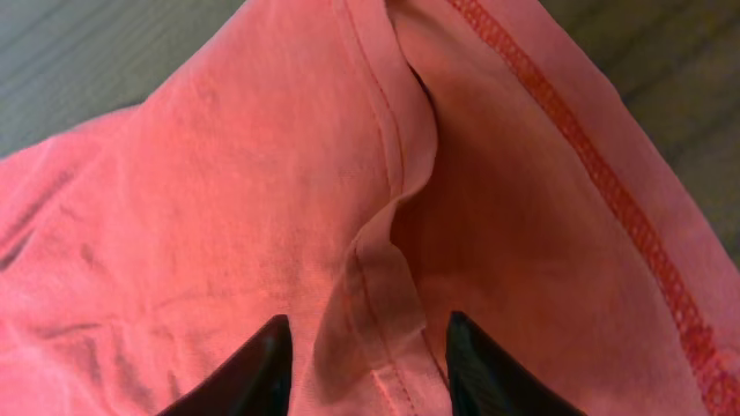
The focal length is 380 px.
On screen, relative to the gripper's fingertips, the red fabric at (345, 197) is higher.
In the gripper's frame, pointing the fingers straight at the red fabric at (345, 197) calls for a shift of 1 cm left and 2 cm up.
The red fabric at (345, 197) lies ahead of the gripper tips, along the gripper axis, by 4 cm.
